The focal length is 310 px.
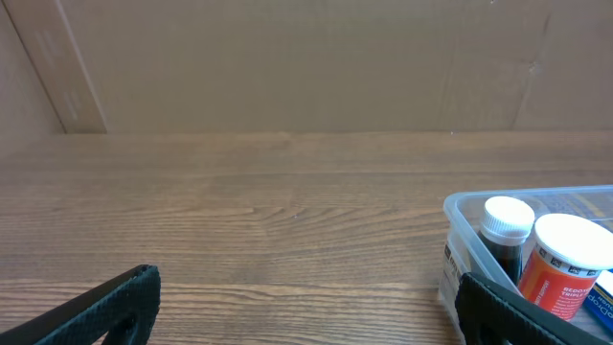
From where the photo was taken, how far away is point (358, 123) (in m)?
0.602

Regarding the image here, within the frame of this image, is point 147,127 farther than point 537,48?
Yes

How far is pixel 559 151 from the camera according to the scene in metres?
0.521

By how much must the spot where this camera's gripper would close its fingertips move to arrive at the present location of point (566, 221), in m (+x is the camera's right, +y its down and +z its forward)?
(0.132, -0.009, 0.061)

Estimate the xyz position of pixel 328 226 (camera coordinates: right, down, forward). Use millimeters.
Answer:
(24, 63, 369)

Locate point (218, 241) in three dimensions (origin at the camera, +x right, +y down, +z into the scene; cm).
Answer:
(-10.0, 7.6, 35.1)

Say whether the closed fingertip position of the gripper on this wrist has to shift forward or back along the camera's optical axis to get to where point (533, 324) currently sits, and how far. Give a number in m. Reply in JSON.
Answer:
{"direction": "back", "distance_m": 0.031}

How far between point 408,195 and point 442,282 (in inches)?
6.61

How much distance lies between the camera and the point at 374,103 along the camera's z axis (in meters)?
0.582

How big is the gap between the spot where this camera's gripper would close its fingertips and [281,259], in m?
0.237

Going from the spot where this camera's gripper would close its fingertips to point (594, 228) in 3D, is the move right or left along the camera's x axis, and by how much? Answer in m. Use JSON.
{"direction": "right", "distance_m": 0.141}

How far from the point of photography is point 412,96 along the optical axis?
22.58 inches

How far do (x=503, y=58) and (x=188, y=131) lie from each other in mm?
596

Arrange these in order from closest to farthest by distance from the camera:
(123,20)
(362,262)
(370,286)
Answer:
(370,286) < (362,262) < (123,20)

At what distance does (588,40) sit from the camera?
52.0 cm

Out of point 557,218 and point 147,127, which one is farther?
point 147,127

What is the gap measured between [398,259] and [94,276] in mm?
309

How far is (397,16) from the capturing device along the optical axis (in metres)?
0.507

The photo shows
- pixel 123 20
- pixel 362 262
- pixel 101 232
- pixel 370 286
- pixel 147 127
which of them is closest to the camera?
pixel 370 286

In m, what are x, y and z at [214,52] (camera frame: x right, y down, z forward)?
(-0.163, -0.211, 0.539)

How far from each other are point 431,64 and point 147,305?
0.574 metres

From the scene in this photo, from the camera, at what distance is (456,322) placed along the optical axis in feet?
0.818

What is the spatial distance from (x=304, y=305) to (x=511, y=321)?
22.8 cm

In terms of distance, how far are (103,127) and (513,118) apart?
0.805 m

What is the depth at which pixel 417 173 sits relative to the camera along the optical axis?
46.9 cm

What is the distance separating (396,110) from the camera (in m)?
0.588
